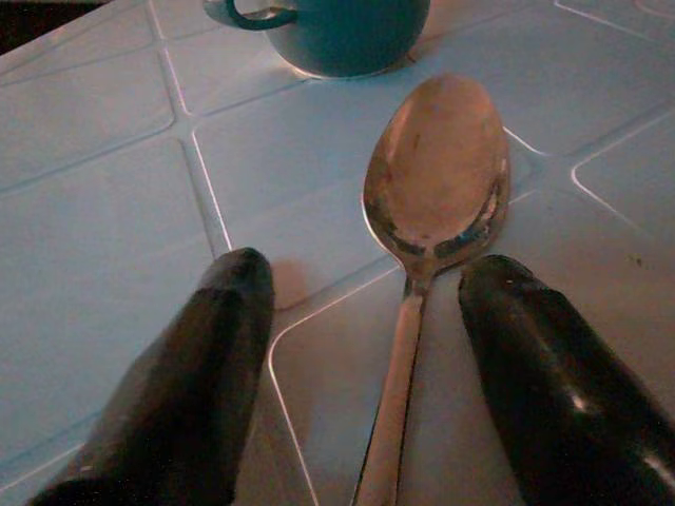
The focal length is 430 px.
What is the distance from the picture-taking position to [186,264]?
0.125 meters

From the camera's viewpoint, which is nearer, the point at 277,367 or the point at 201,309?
the point at 201,309

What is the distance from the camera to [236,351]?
2.76 inches

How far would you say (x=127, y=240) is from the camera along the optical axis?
13.4 cm

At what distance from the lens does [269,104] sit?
0.180 m

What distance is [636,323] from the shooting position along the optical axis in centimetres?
9.9

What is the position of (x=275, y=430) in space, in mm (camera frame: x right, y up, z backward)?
(-13, -39, -89)

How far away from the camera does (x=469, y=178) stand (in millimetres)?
121

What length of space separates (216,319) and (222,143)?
111mm

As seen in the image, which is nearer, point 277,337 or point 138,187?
point 277,337

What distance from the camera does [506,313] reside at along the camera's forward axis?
2.99 inches

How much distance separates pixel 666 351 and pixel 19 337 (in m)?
0.160

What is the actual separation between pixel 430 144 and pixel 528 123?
5.3cm

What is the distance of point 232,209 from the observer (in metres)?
0.139

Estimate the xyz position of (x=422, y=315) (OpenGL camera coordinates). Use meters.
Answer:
(0.021, -0.017, -0.106)

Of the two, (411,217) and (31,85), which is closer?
(411,217)

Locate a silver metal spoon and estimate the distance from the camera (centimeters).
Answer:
(432, 201), 11.9 centimeters

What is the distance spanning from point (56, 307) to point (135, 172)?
59mm
